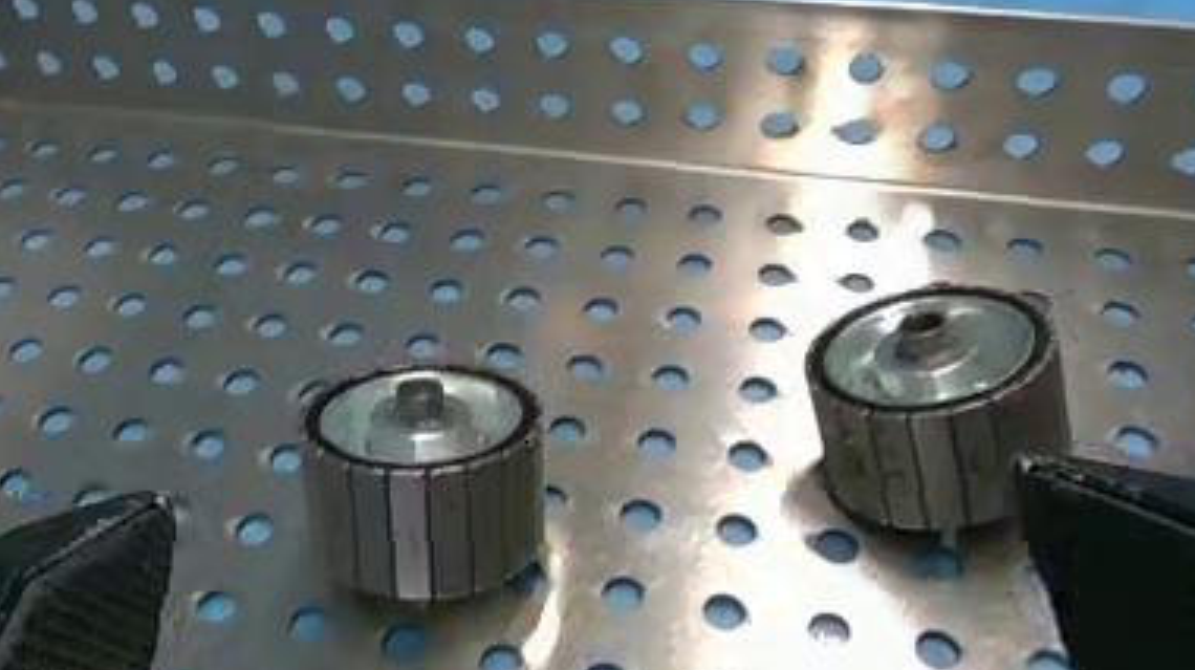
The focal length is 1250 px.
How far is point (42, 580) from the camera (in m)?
0.079
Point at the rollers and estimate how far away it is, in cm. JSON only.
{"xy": [422, 479], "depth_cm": 20.1}
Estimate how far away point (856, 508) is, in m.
0.221
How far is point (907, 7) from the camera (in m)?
0.263
